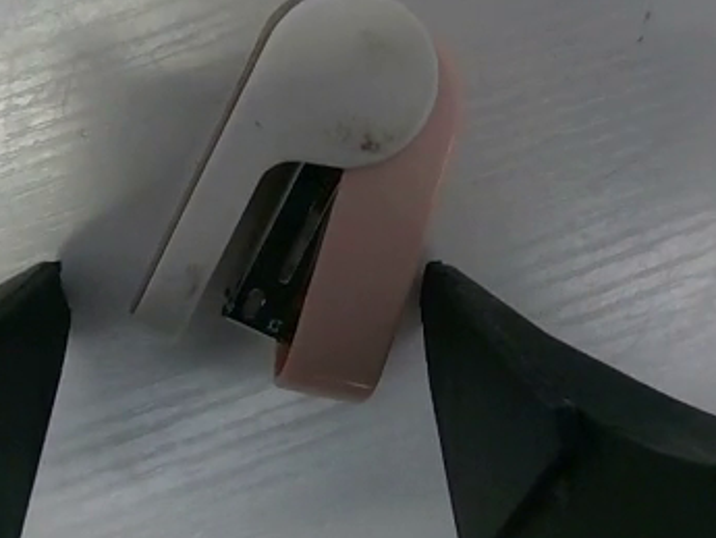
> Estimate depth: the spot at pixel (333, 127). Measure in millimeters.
118 mm
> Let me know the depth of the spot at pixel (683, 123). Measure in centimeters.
14.9 cm
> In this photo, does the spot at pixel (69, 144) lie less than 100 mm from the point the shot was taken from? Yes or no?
no
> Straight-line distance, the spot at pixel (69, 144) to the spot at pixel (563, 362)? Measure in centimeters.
9.0 cm
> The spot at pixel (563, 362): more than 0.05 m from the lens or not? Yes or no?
yes
